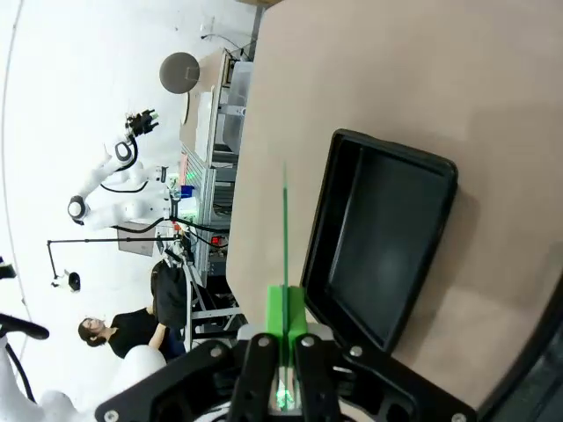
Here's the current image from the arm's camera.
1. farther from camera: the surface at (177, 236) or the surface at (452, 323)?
surface at (177, 236)
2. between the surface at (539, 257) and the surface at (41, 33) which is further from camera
surface at (41, 33)
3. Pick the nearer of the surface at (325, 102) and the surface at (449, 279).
surface at (449, 279)
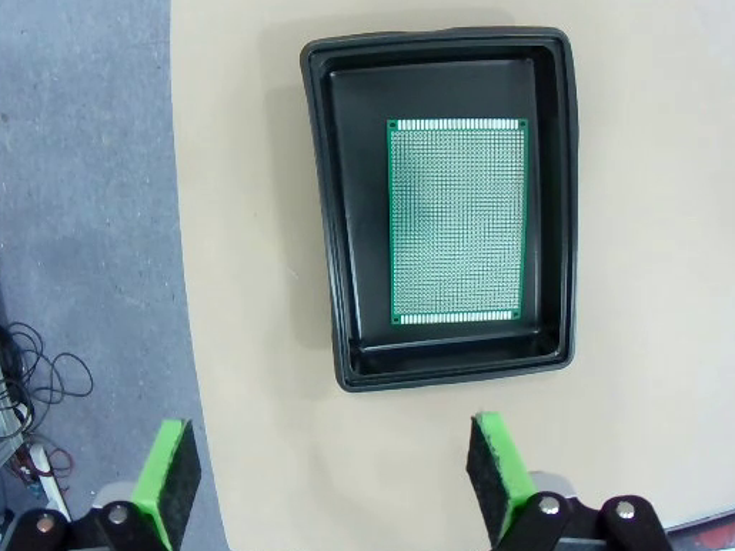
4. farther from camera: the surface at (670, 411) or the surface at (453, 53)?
surface at (670, 411)
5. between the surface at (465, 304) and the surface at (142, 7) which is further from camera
surface at (142, 7)
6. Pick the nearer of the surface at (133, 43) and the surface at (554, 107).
surface at (554, 107)
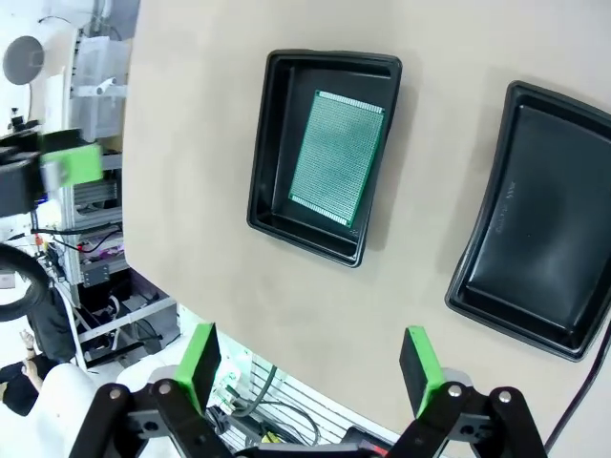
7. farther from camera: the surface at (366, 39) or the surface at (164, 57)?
surface at (164, 57)
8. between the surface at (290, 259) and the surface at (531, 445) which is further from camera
surface at (290, 259)
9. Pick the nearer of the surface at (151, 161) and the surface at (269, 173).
surface at (269, 173)
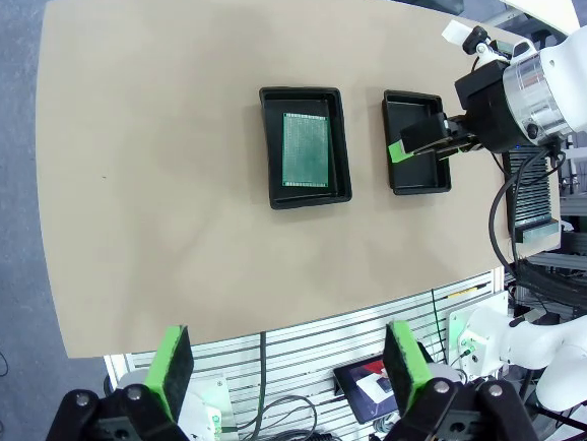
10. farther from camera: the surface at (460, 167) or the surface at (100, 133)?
surface at (460, 167)
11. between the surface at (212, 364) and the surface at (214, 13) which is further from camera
surface at (212, 364)
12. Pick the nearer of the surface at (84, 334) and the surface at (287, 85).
surface at (84, 334)
